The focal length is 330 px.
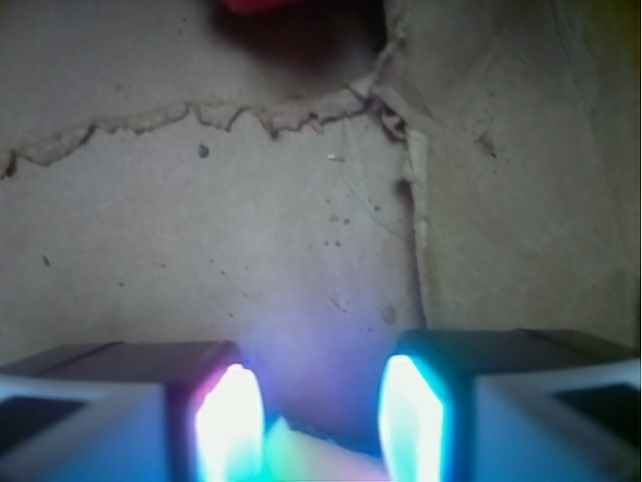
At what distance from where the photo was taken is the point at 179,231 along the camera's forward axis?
66mm

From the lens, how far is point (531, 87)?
0.075m

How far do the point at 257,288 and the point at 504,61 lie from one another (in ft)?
0.252

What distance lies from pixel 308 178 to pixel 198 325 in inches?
1.49

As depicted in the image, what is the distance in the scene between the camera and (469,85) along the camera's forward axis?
0.237 ft

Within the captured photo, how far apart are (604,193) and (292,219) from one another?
0.076 meters

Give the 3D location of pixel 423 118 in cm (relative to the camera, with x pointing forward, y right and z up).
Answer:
(7.0, 2.5, 2.7)

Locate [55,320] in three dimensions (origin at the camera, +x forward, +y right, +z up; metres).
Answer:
(0.061, -0.048, -0.015)

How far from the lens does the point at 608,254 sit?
2.92 inches

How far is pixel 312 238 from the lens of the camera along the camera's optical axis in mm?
70

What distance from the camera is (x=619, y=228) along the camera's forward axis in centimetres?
7.4

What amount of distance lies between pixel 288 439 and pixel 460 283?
0.049 meters

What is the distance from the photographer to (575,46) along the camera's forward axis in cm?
7.4

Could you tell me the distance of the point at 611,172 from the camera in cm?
7.4

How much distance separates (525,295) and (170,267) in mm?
77

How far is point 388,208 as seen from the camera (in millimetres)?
72

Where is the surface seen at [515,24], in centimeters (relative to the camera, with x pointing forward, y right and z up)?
(7.3, 5.0, 5.3)
